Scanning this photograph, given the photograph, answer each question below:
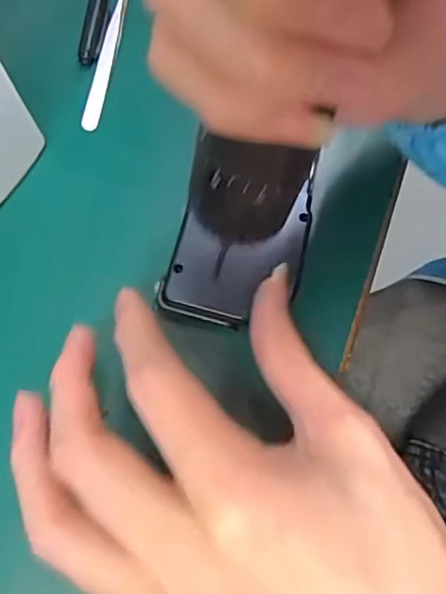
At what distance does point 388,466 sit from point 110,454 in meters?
0.09

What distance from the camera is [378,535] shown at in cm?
18.4

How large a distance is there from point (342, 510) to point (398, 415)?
266 millimetres

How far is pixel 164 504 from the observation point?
17.7 cm

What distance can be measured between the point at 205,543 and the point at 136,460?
0.107 feet

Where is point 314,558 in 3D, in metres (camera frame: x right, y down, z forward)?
(0.023, 0.066, 0.169)

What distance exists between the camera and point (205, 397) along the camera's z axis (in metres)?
0.18

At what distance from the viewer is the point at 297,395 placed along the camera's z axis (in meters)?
0.21

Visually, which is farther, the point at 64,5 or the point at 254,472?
the point at 64,5

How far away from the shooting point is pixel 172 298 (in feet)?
0.83

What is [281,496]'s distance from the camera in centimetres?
16.6

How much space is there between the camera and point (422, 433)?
1.395 feet

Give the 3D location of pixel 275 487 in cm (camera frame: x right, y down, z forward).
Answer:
(1.3, 4.8, 16.6)

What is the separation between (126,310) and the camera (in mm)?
212

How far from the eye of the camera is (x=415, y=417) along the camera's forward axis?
1.411 feet

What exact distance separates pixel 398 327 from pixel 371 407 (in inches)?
2.38

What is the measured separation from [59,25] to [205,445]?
270mm

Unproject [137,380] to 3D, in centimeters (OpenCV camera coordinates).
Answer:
(-2.8, 2.4, 18.5)

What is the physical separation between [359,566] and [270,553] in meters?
0.03
